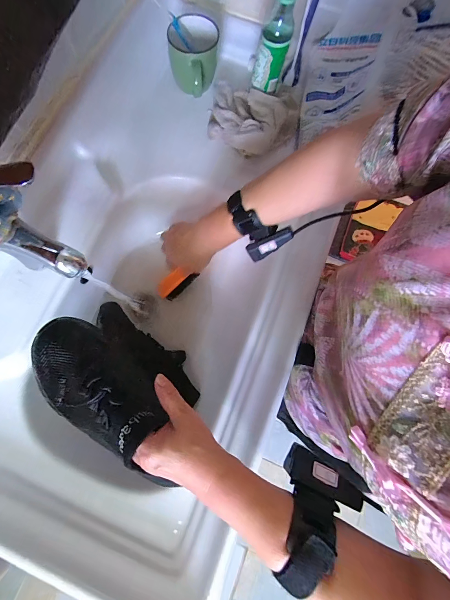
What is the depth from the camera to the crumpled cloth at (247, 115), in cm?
51.4
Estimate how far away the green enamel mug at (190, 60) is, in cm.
50.0
